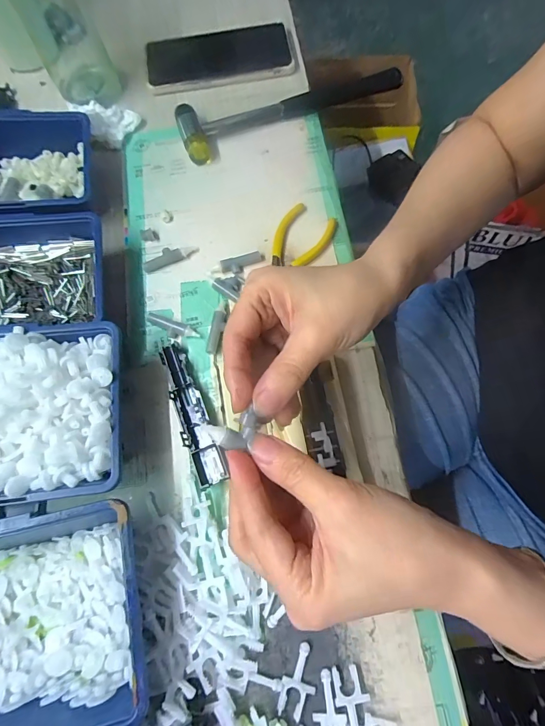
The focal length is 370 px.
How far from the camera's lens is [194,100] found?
0.406 meters

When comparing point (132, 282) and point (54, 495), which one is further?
point (132, 282)

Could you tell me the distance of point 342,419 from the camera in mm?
270

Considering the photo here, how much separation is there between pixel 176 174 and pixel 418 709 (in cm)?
47.7

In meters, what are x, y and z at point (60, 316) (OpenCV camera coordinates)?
(-0.179, -0.039, 0.310)

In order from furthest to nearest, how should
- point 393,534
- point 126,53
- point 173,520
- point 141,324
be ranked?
point 126,53 → point 141,324 → point 173,520 → point 393,534

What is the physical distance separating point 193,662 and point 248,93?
1.721 ft

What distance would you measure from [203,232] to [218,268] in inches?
1.82

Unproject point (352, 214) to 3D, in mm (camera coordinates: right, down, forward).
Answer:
(148, -276, 678)

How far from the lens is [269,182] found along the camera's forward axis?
1.210ft

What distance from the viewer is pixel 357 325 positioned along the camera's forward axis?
196 millimetres

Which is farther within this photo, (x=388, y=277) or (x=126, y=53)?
(x=126, y=53)

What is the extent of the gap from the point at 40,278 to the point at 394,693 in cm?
41.1

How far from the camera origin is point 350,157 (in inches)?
28.61

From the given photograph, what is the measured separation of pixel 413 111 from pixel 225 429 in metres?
0.842

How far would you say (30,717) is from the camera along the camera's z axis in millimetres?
216

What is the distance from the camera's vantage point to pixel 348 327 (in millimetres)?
194

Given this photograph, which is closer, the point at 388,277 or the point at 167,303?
the point at 388,277

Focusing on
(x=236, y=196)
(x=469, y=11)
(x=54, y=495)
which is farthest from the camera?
(x=469, y=11)

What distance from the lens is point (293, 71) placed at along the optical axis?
0.402 meters

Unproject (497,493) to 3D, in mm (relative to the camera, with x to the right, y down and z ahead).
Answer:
(222, 130, 362)

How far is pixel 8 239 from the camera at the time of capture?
0.315 meters
